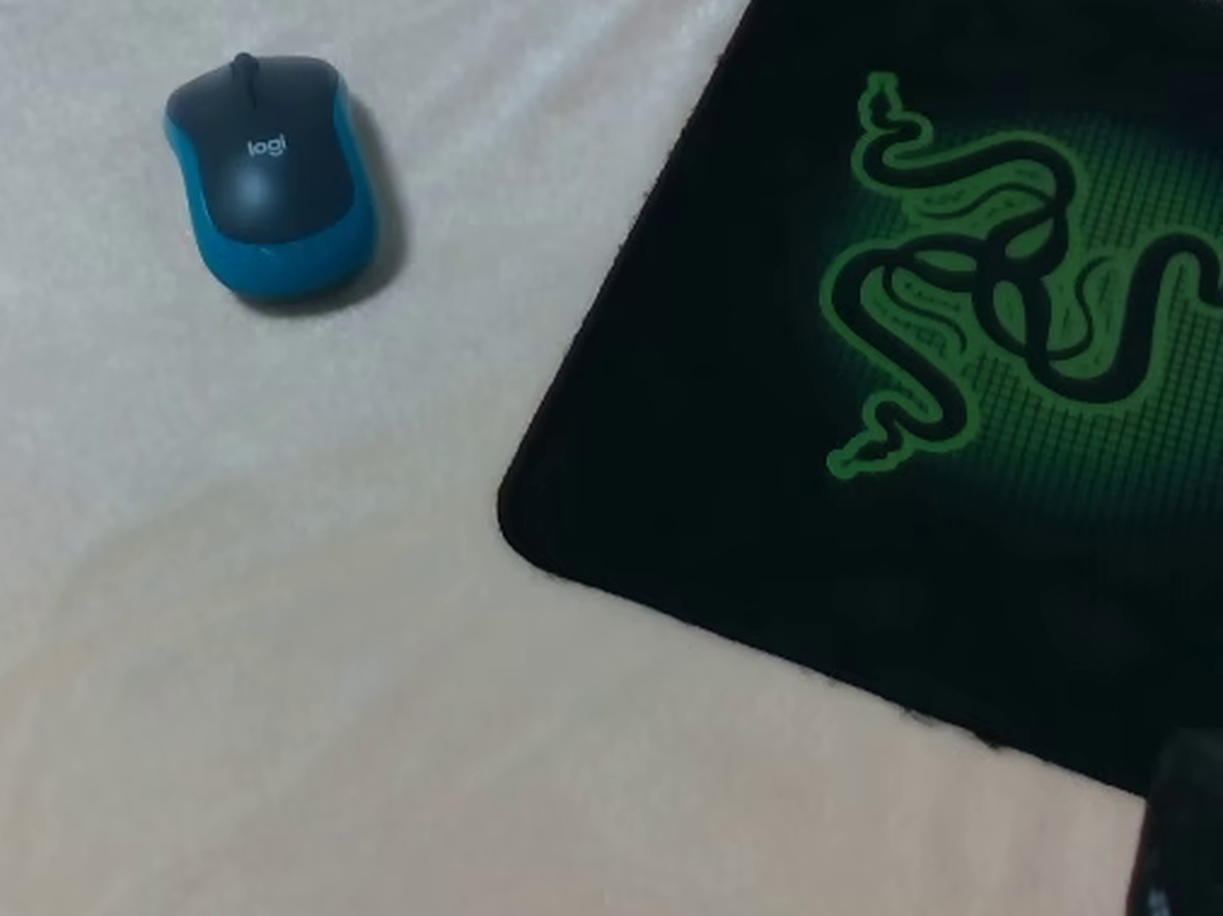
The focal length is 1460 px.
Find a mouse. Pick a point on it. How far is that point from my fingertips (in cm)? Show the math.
Where the fingertips would meet: pixel (502, 861), depth ≈ 12.4 cm
Mouse: pixel (276, 177), depth ≈ 41.3 cm
Ahead = object depth − fingertip depth = 41.3 − 12.4 = 28.9 cm
Right of the fingertips ≈ -5.6 cm
Down from the fingertips ≈ -12.2 cm
Straight-line distance = √(ahead² + right² + down²) = √(28.9² + (-5.6)² + (-12.2)²) = 31.9 cm
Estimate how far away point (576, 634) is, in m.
0.37
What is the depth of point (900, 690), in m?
0.36
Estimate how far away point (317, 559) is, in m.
0.39
